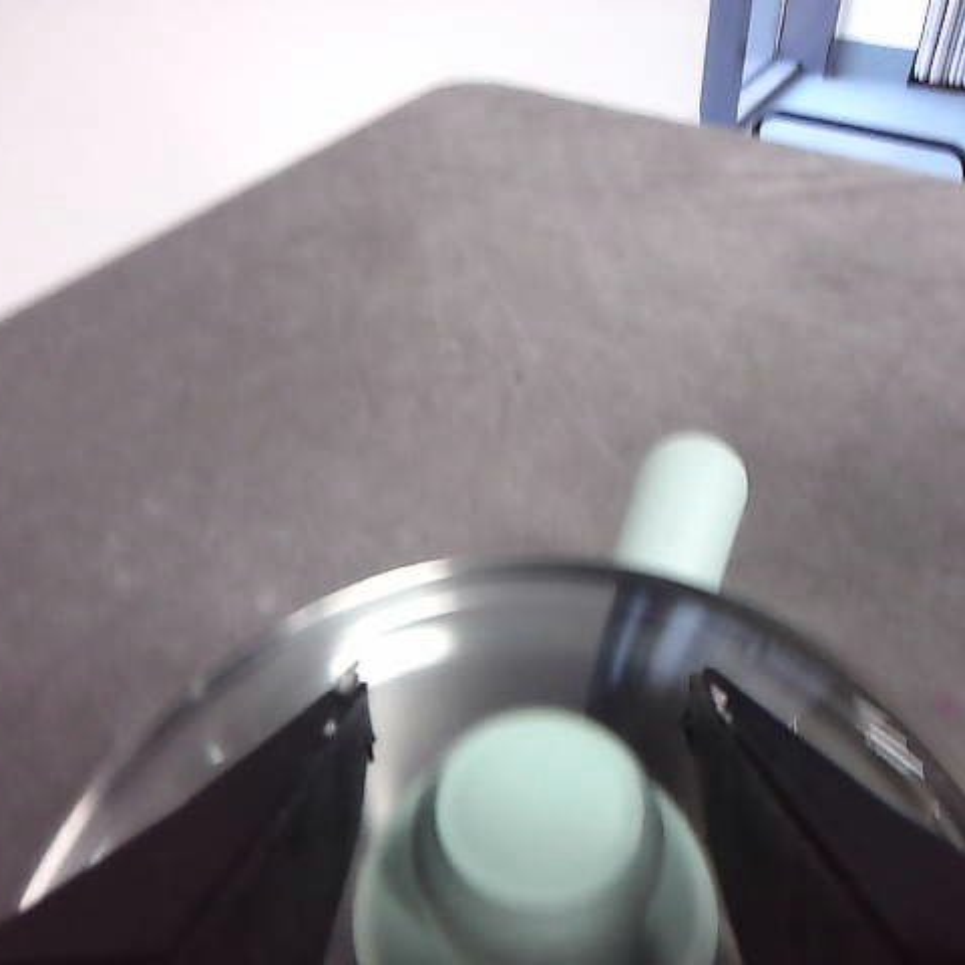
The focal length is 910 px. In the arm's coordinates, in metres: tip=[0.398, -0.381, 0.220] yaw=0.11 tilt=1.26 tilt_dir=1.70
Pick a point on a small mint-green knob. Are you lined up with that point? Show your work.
Small mint-green knob: at (541, 809)
Going straight down, the gripper lands at: (539, 705)
Gap right in the picture: about -0.001 m
Gap up in the picture: about -0.015 m
Picture right, in the arm's axes = (cos(yaw), sin(yaw)) = (cos(0.11), sin(0.11)) = (0.994, 0.110)
Picture up, in the arm's axes = (-sin(yaw), cos(yaw)) = (-0.110, 0.994)
Move = gap right * picture right + gap up * picture up = -0.001 * (0.994, 0.110) + (-0.015) * (-0.110, 0.994) = (0.001, -0.015) m
New position = tip + move = (0.398, -0.381) + (0.001, -0.015) = (0.399, -0.396) m
Length of the move = sqrt(0.001^2 + (-0.015)^2) = 0.015 m
Lined up (within 0.02 m)? 0.015 < 0.02, so yes
